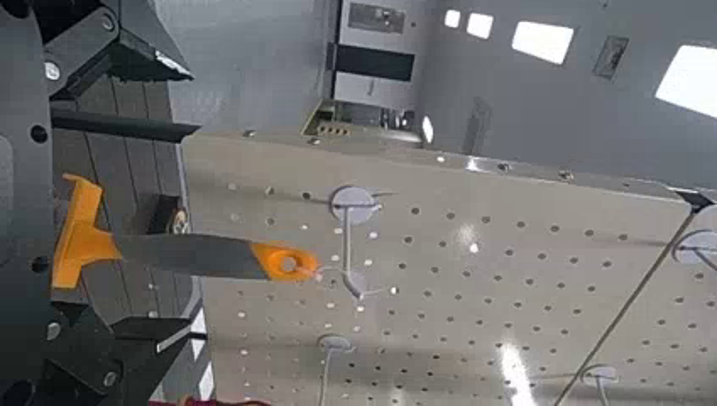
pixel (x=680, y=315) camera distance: 340mm
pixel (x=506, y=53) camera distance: 3495mm
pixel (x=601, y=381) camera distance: 392mm
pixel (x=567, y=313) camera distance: 346mm
